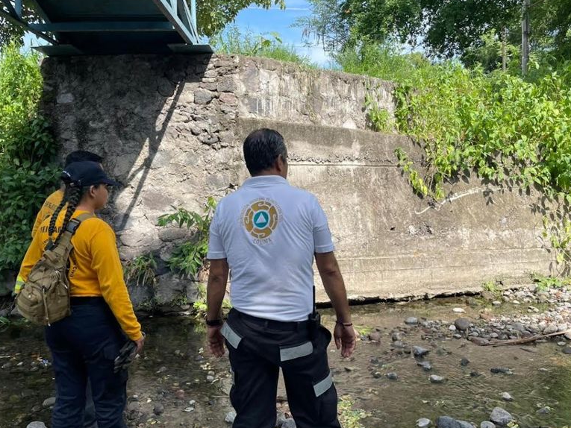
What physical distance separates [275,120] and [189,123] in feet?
3.44

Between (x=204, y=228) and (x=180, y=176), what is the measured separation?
2.24ft

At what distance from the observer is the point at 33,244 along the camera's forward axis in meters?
2.49

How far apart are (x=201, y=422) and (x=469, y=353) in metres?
2.58

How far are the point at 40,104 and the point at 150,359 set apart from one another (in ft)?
10.8

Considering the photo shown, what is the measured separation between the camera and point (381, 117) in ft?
21.6

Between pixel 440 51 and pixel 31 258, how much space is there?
55.5ft

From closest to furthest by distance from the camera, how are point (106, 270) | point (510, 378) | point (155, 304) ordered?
point (106, 270), point (510, 378), point (155, 304)

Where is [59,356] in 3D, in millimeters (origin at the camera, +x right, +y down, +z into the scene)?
(-1130, 715, 2399)

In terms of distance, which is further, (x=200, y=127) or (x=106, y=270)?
(x=200, y=127)

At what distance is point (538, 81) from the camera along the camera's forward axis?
760 cm

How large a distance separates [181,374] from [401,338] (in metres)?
2.20

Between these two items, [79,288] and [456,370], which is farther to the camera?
[456,370]

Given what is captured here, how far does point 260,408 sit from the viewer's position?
2111 mm

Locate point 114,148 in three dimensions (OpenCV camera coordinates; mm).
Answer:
(-1936, -748, 5471)

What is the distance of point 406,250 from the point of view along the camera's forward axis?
6.11 metres

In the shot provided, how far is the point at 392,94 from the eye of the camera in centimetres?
681

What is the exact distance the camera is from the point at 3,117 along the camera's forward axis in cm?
574

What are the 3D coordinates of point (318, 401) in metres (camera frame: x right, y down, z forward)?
(0.14, 0.82, 2.07)

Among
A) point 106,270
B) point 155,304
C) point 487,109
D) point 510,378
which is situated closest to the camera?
point 106,270

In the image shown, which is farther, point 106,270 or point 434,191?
point 434,191

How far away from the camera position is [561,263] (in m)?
6.52

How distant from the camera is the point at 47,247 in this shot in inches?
89.8
